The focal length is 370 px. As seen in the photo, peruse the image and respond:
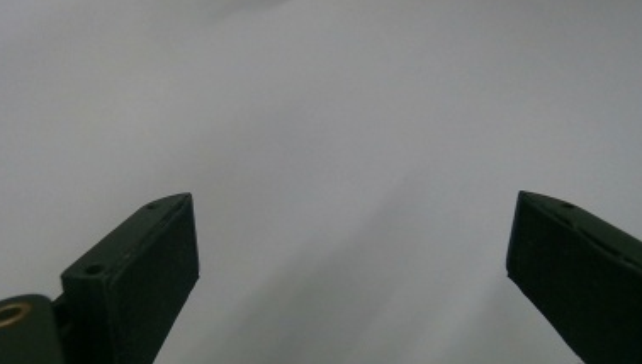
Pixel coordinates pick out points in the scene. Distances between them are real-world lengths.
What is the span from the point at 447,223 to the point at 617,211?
0.236 feet

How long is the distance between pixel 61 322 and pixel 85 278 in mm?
11

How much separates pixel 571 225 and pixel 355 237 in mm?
84

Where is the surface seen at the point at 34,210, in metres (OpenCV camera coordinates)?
(-0.126, 0.012, 0.158)

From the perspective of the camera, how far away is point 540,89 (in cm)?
19.3

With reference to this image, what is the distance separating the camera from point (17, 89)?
0.644ft

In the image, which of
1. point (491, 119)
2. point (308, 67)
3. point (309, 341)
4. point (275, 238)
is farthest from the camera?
point (308, 67)

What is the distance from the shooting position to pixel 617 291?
67mm

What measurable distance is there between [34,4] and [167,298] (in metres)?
0.26

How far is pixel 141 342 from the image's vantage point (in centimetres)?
7.0

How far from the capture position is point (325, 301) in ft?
0.45

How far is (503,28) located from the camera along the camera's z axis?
219 millimetres

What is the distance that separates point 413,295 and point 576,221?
0.235 ft

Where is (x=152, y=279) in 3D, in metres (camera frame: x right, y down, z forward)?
(-0.034, 0.020, 0.074)

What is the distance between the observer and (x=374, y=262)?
0.14 meters

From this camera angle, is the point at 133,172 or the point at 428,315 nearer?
the point at 428,315

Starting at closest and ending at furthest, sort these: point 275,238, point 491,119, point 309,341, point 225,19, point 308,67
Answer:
point 309,341, point 275,238, point 491,119, point 308,67, point 225,19

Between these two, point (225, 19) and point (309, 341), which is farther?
point (225, 19)

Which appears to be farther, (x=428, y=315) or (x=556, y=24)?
(x=556, y=24)

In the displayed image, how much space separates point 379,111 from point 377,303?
0.310 ft

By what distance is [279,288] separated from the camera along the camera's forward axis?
0.14m

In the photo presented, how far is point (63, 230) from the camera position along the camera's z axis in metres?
0.15

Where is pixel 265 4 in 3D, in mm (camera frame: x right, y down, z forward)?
(-35, -112, 233)
